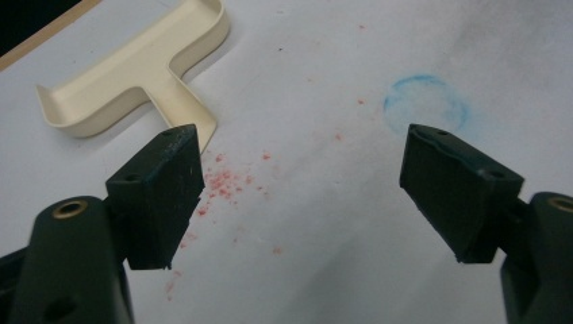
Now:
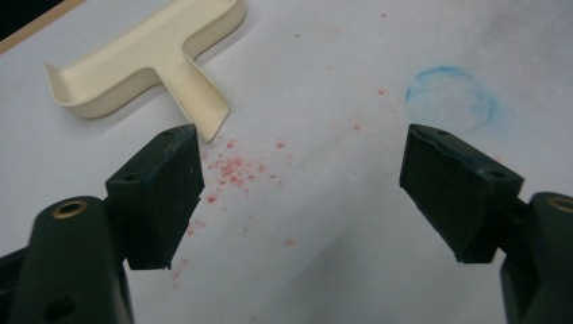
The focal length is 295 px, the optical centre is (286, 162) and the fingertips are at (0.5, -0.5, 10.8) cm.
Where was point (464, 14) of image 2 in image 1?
[436, 23]
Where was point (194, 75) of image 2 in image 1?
[181, 92]
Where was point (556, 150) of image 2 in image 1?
[522, 152]
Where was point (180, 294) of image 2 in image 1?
[174, 306]
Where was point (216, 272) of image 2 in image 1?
[208, 282]
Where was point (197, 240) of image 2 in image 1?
[190, 253]
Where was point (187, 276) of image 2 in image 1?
[180, 287]
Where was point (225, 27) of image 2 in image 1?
[210, 43]
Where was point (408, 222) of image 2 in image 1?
[390, 226]
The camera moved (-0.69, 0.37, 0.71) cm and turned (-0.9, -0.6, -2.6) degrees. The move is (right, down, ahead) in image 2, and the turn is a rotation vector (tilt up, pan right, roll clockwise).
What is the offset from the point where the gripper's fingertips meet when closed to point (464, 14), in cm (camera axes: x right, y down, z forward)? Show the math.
In image 1: (436, 23)
Lens distortion: small
With the camera's turn undone = (436, 23) rotated by (0.9, 0.6, 2.6) degrees = (447, 24)
Disparity in x = 447 - 464 = -17 px
Pixels from centre = 447 - 286 = 161 px
Depth = (focal length * move right - pixels from centre * move ahead) / disparity = (295 * (-0.69) - 161 * 0.71) / (-17) = (-203.55 - 114.31) / (-17) = -317.86 / (-17) = 18.7 cm
Right of the camera ≈ 11.4 cm
Down from the camera ≈ -9.5 cm
Offset = (right, down, depth) - fingertips = (11.4, -9.5, 18.7) - (0.5, -0.5, 10.8) = (10.9, -9.0, 7.9) cm
If I closed now, would that point be between the fingertips? no
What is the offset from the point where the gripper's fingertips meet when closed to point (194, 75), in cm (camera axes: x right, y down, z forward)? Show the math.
In image 1: (181, 92)
Lens distortion: small
With the camera's turn undone = (181, 92) rotated by (0.9, 0.6, 2.6) degrees = (187, 83)
Disparity in y = 83 - 75 = 8 px, too small to triangulate
Depth ≈ 22.3 cm
Right of the camera = (x - centre x) * depth / focal length = (194 - 286) * 22.3 / 295 = -7.0 cm
Down from the camera = (y - centre y) * depth / focal length = (75 - 162) * 22.3 / 295 = -6.6 cm
Offset = (right, down, depth) - fingertips = (-7.0, -6.6, 22.3) - (0.5, -0.5, 10.8) = (-7.5, -6.1, 11.5) cm
If I closed now, would that point be between the fingertips? no
